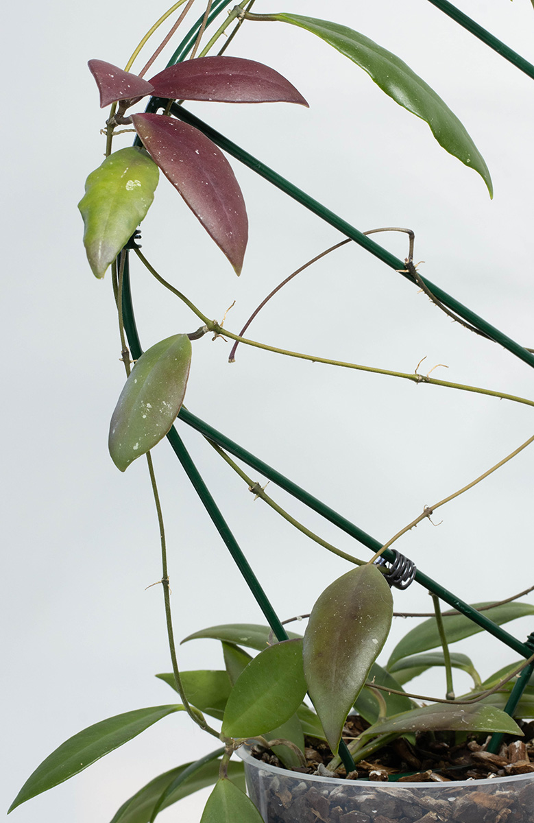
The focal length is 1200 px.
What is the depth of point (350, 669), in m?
0.376
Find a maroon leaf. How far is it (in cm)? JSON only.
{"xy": [199, 180], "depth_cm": 35.1}
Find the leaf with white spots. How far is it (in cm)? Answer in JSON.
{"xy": [344, 642], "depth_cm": 38.4}
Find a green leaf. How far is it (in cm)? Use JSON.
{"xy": [399, 87], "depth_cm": 39.1}
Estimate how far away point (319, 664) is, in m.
0.384
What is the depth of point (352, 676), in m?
0.375
